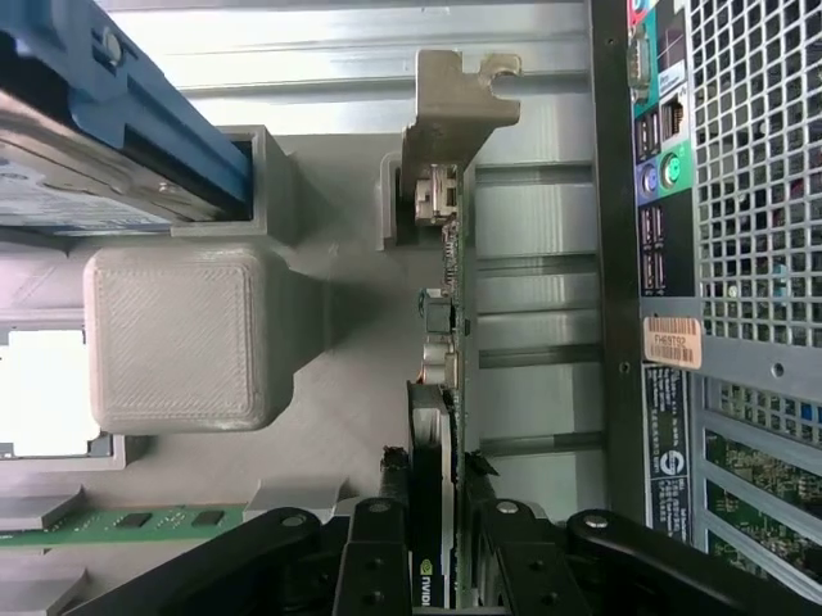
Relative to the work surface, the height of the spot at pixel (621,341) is 1.8 centimetres.
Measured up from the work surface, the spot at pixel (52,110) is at 13.2 centimetres.
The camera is 21.9 centimetres above the work surface.
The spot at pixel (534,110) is 0.0 centimetres above the work surface.
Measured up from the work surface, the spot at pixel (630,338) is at 1.8 centimetres.
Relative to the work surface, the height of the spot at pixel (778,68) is 9.4 centimetres.
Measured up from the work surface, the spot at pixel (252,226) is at 3.9 centimetres.
